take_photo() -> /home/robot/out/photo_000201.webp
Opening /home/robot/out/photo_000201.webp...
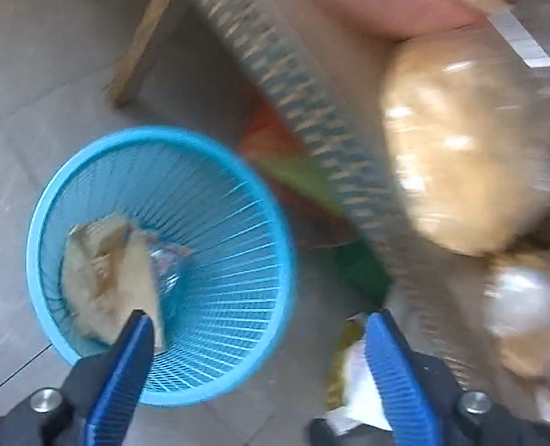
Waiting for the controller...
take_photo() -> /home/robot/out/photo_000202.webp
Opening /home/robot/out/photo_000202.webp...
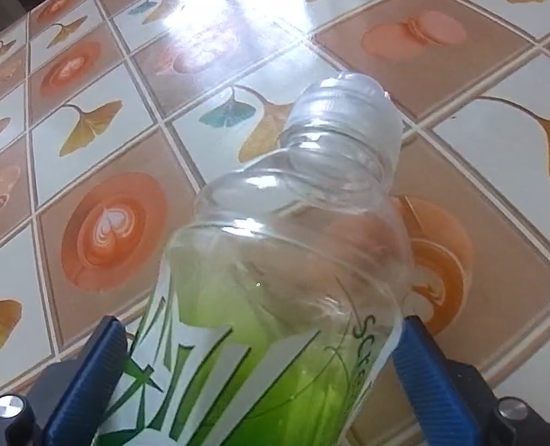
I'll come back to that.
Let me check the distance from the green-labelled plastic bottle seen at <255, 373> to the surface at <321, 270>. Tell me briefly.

About 2.7 cm, straight-line.

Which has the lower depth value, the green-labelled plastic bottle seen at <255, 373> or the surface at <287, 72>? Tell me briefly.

The green-labelled plastic bottle seen at <255, 373>.

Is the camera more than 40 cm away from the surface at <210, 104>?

no

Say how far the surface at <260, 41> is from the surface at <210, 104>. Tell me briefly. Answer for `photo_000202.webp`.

Roughly 5.6 cm.

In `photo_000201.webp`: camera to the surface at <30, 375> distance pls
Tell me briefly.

Its depth is about 43.2 cm.

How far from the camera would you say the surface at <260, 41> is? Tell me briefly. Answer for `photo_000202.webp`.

It's roughly 24.0 cm from the lens.

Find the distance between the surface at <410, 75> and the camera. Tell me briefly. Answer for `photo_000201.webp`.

It's 30.4 cm away.

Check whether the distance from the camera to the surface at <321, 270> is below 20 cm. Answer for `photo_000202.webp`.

yes

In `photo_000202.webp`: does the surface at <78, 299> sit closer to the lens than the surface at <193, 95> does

yes

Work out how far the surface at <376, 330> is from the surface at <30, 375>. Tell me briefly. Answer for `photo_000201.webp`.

About 48.6 cm.

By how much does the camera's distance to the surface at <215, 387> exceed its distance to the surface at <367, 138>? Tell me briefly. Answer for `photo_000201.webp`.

The gap is 5.9 cm.

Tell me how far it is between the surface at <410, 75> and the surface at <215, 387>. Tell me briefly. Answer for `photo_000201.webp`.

It comes to 32.0 cm.

